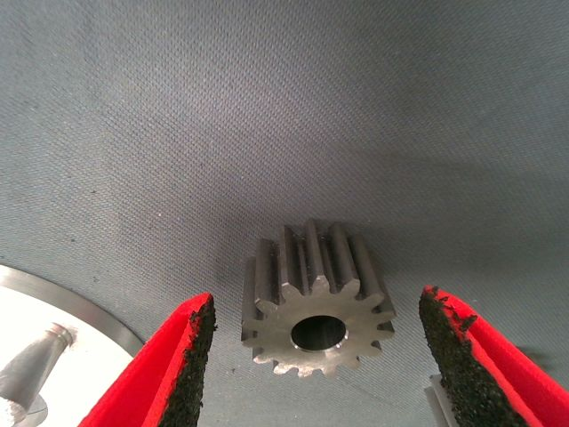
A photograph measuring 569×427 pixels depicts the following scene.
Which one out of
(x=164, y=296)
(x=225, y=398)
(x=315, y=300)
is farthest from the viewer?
(x=225, y=398)

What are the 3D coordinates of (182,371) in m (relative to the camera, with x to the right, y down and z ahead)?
(-0.022, 0.033, 0.068)

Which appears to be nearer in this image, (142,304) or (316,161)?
(316,161)

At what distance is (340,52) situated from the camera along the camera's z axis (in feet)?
0.266

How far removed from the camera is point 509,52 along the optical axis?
8.4 cm

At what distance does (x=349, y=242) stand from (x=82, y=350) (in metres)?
0.098

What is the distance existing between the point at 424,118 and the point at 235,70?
0.166 ft

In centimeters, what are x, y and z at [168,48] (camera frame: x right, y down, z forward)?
(-2.8, -3.7, 7.8)

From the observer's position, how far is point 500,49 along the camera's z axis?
84mm

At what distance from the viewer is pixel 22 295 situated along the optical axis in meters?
0.102

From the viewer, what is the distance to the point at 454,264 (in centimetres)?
11.7

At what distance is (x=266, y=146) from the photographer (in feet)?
0.300

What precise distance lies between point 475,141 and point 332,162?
4.1cm

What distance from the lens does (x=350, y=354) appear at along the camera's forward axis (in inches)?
3.70

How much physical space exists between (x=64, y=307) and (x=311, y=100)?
3.89 inches

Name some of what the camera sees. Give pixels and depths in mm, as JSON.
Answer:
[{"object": "gear", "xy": [316, 311], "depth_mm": 83}]

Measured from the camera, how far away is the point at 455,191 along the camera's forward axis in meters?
0.103

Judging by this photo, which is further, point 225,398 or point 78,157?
point 225,398
